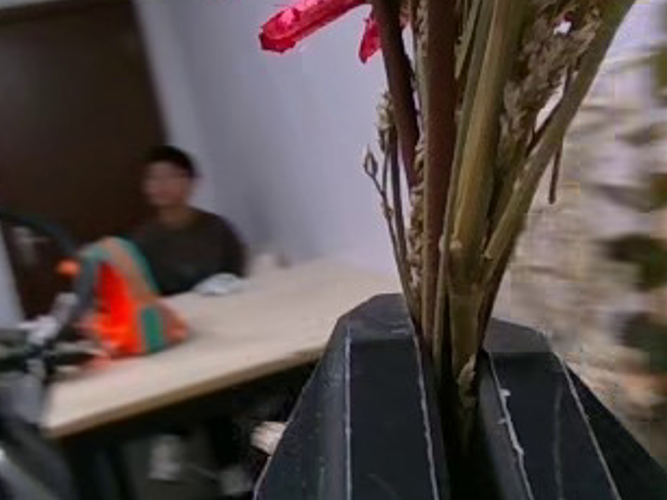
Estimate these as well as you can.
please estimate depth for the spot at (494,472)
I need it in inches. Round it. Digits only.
3
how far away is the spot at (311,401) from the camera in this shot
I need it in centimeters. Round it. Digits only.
8
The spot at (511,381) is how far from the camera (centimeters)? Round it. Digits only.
8
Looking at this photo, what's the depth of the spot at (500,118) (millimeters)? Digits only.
79
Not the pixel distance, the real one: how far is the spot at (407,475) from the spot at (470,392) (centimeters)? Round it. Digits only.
2
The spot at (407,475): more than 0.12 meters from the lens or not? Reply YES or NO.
NO.
